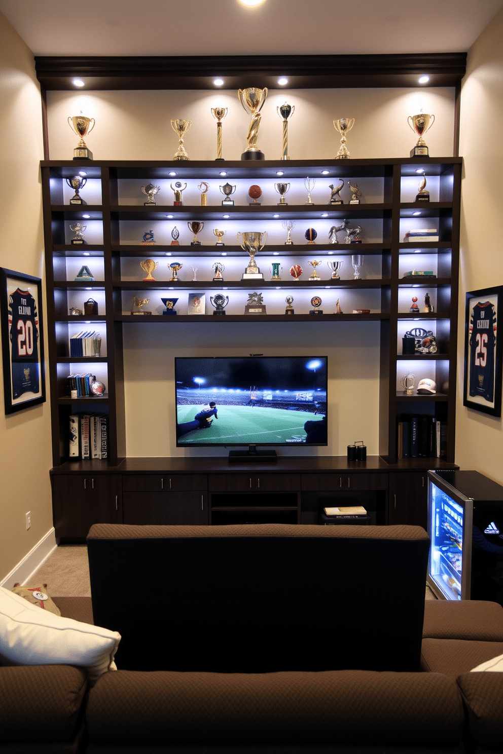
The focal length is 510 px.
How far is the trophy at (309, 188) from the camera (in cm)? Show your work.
Endpoints: (309, 177), (309, 204)
Actual size ≈ 21.3 cm
Size in pixels = 204 - 177 = 27 px
Depth = focal length × actual size / size in pixels = 510 × 21.3 / 27 = 402.3 cm
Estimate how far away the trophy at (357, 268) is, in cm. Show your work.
Endpoints: (357, 254), (357, 279)
Actual size ≈ 19.8 cm
Size in pixels = 279 - 254 = 25 px
Depth = focal length × actual size / size in pixels = 510 × 19.8 / 25 = 403.9 cm
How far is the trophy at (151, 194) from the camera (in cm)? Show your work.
Endpoints: (150, 183), (150, 205)
Actual size ≈ 17.3 cm
Size in pixels = 205 - 183 = 22 px
Depth = focal length × actual size / size in pixels = 510 × 17.3 / 22 = 401.0 cm
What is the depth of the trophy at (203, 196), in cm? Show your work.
Endpoints: (202, 181), (206, 205)
Actual size ≈ 18.5 cm
Size in pixels = √((206 - 202)² + (205 - 181)²) = 24 px
Depth = focal length × actual size / size in pixels = 510 × 18.5 / 24 = 393.1 cm
